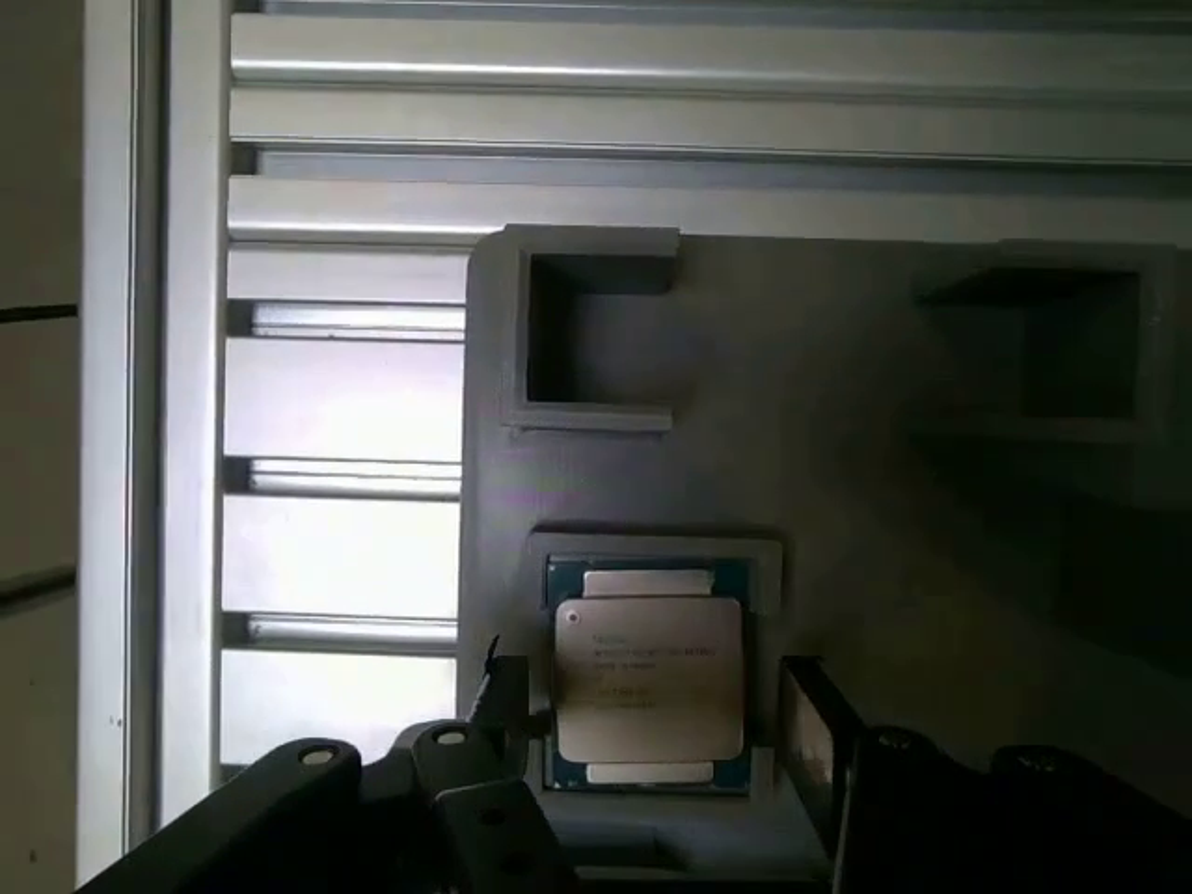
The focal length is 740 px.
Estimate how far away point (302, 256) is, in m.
0.183
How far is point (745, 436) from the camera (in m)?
0.176
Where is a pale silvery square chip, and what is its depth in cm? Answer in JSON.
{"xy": [647, 669], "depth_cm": 16.3}
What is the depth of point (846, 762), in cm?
11.1
